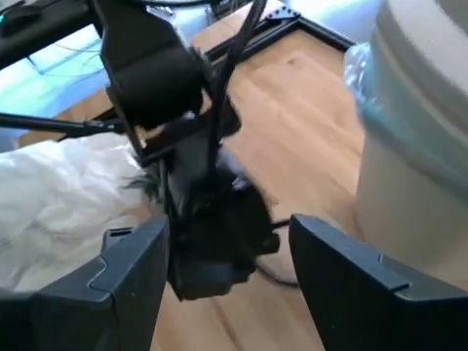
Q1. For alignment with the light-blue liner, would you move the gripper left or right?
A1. Right

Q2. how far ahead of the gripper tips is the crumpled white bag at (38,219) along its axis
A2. 30 cm

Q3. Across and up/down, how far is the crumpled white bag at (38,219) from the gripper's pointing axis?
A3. Left: 25 cm / down: 16 cm

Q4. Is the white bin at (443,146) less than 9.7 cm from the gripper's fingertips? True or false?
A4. False

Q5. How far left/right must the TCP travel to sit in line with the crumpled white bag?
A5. Left: 25 cm

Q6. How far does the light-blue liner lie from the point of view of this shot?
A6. 28 cm

